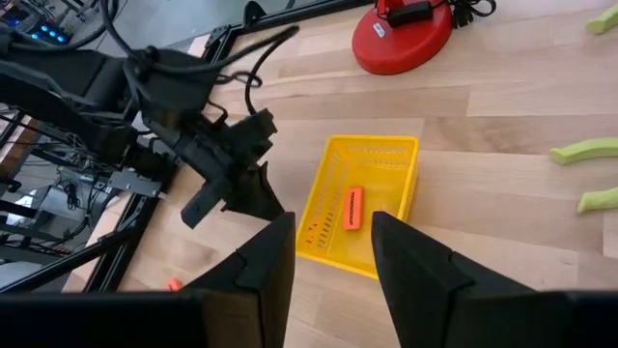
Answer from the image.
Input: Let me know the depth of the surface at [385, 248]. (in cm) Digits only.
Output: 9.2
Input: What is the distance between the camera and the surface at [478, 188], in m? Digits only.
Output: 0.336
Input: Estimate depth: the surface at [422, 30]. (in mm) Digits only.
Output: 434
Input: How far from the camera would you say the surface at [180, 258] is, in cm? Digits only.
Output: 52.7
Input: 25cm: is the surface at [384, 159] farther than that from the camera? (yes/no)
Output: Yes
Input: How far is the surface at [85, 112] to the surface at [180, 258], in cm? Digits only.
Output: 28.3
